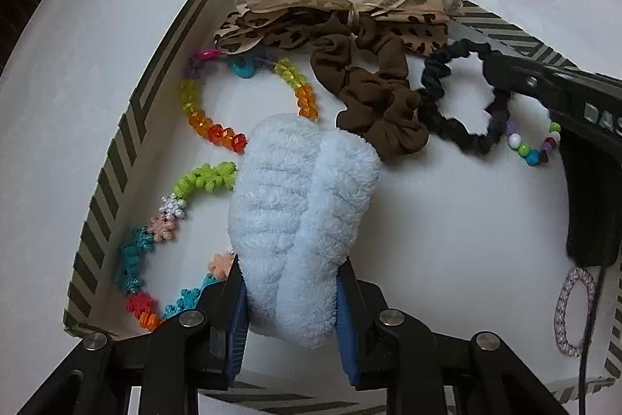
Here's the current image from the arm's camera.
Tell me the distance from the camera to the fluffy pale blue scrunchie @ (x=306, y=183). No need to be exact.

Its depth is about 4 inches.

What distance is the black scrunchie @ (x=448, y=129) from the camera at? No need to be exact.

6 inches or so.

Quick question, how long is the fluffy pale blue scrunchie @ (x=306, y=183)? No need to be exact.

Estimated 3 inches.

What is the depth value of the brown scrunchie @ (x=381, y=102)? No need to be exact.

The camera is 6 inches from the brown scrunchie @ (x=381, y=102).

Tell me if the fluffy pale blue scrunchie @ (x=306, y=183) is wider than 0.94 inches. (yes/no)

yes

